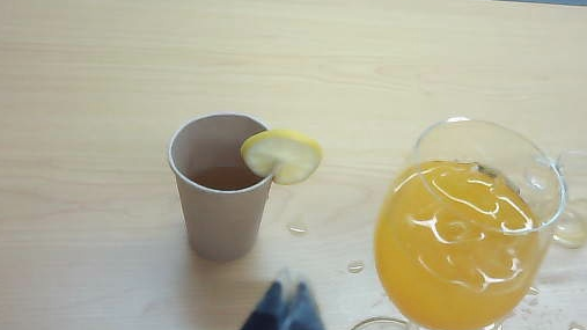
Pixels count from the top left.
The arm's lateral step to align the jaws with the orange juice at (460, 248) is 6.4 centimeters to the right.
Looking down the gripper's axis, the fingertips are behind the orange juice at (460, 248) by 11.1 centimeters.
